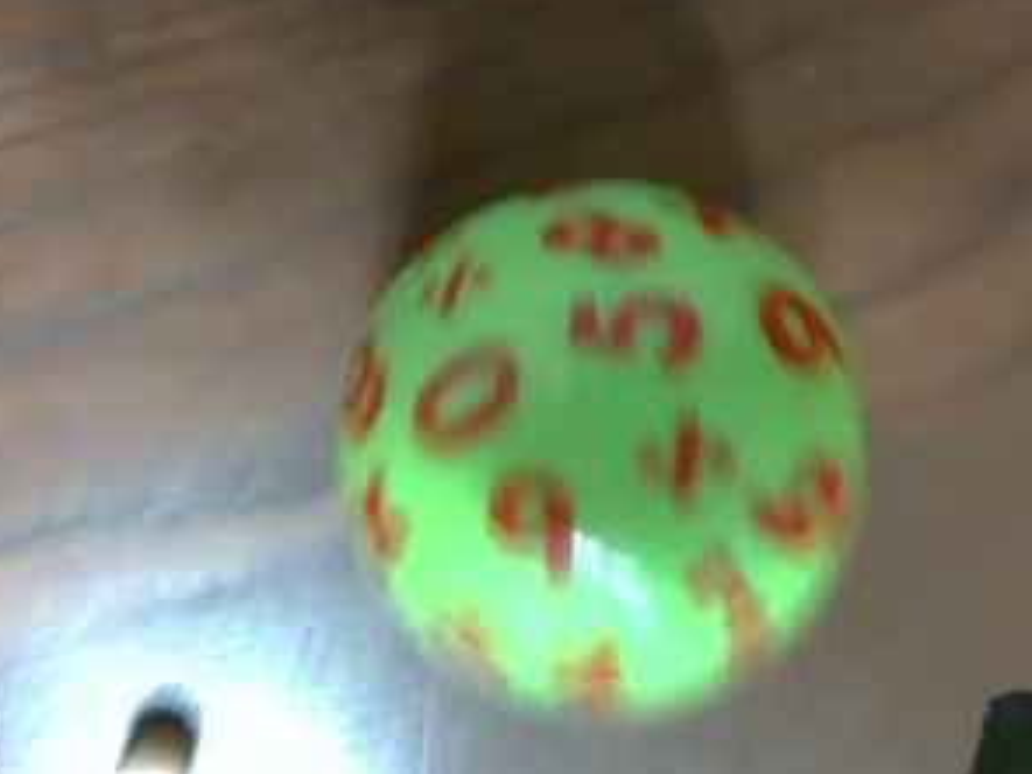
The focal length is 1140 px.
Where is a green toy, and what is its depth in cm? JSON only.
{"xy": [599, 411], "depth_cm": 11.7}
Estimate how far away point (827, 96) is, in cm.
17.6
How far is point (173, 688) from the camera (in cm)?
18.4
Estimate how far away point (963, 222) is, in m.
0.18
